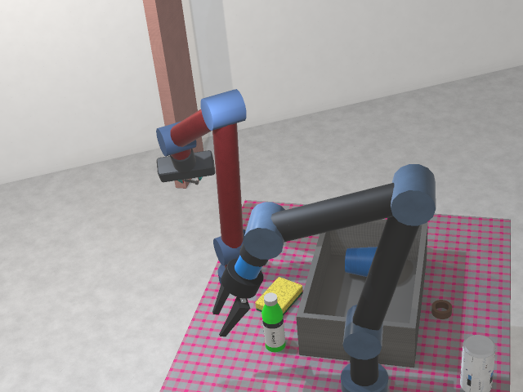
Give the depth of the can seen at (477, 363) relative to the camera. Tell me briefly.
1.7 metres, roughly.
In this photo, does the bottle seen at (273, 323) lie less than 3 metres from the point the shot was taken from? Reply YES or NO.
YES
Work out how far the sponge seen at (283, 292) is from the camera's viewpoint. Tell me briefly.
Its depth is about 2.0 metres.
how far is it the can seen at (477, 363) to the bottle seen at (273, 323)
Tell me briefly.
0.5 metres or so.
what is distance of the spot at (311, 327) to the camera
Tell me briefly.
Looks like 1.8 metres.
